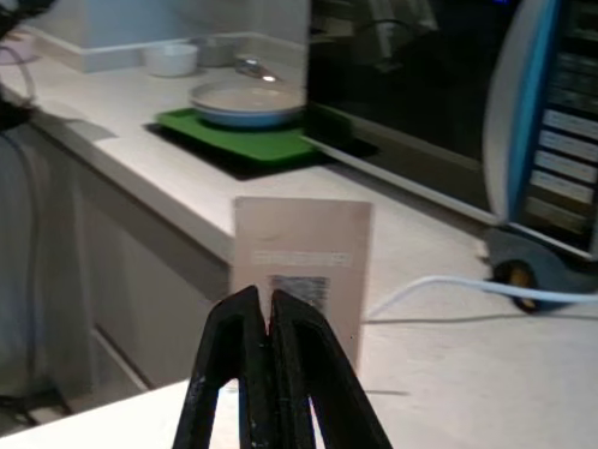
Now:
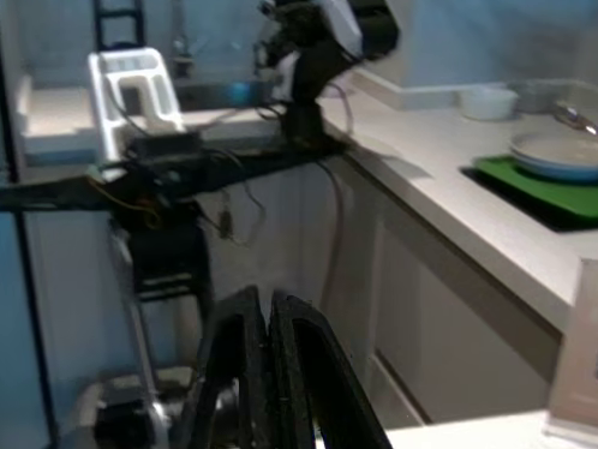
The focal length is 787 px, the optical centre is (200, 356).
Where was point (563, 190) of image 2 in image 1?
[244, 138]
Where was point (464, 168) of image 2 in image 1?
[148, 125]
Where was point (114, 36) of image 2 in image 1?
out of view
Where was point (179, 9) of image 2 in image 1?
out of view
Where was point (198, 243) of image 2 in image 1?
out of view
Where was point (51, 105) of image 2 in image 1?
out of view
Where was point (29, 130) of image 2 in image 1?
out of view
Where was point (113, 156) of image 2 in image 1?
out of view
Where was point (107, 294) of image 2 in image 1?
out of view
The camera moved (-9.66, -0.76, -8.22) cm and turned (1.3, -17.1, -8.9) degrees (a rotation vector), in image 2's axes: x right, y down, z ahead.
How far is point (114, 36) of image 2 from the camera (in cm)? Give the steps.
Match in image 1: out of view, so can't triangulate
Estimated depth ~ 148.0 cm
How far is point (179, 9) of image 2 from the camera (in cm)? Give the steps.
Match in image 1: out of view, so can't triangulate
Estimated depth ~ 204.2 cm
